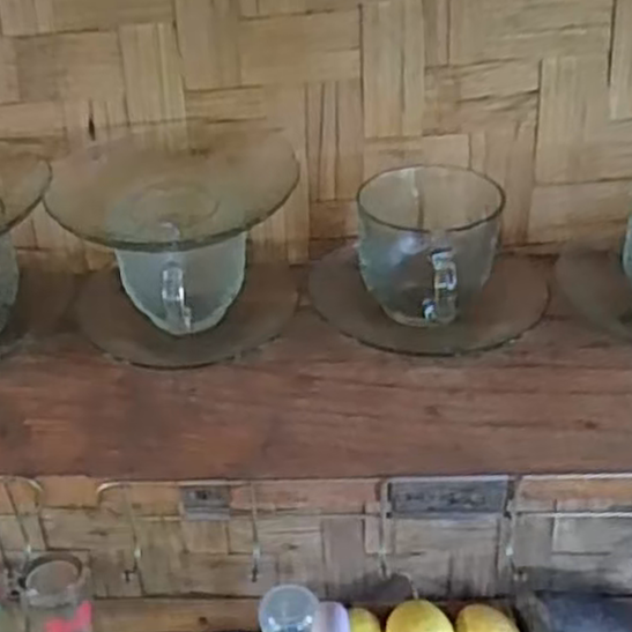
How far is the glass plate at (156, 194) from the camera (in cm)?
51.9
